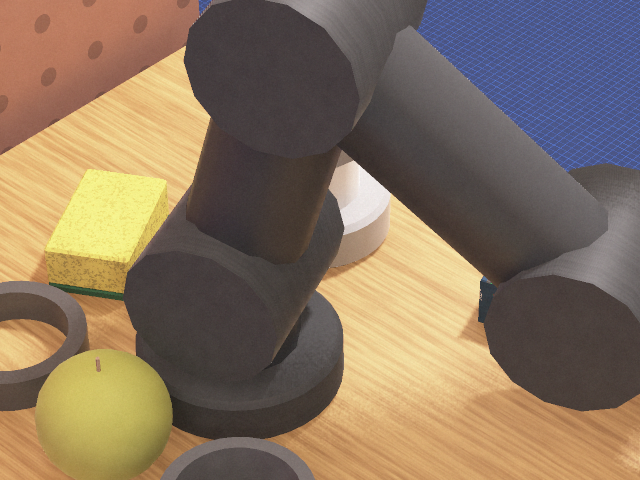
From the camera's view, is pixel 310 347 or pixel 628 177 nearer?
pixel 628 177

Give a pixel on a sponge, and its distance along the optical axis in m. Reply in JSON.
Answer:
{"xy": [104, 232], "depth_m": 1.339}

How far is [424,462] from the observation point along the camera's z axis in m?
1.223

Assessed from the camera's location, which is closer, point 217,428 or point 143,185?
point 217,428

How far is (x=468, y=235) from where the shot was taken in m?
1.120

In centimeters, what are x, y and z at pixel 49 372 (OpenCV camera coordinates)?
(-17.2, 8.4, 125.4)

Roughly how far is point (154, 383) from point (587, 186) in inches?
11.21

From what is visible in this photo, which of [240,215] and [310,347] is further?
[310,347]

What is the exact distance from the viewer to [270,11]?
3.359 ft

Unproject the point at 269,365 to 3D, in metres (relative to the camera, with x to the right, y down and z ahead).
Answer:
(-0.032, 0.079, 1.238)

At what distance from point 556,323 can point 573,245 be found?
0.046m

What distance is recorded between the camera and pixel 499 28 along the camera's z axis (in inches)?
125.26

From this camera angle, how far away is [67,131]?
4.892ft

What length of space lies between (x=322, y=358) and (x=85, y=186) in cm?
24.0

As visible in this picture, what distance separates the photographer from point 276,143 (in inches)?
42.45

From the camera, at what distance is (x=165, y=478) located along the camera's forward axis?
1.149 m

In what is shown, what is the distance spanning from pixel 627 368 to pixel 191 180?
0.429 metres

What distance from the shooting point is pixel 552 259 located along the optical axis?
1.123 metres
